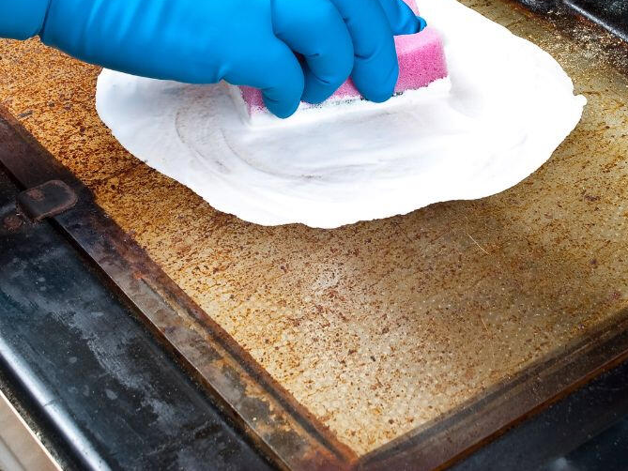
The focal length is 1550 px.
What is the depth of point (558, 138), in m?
0.687
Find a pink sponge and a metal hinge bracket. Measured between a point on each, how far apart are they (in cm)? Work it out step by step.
Pink sponge: pixel (407, 48), depth ≈ 70.4 cm
Metal hinge bracket: pixel (46, 200), depth ≈ 64.5 cm
Offset in the image plane ≈ 16.5 cm
Depth offset = 70.4 − 64.5 = 5.9 cm
Distance = √(offset in the image plane² + depth offset²) = √(16.5² + 5.9²) = 17.5 cm
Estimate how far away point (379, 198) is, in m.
0.660
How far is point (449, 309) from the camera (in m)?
0.614
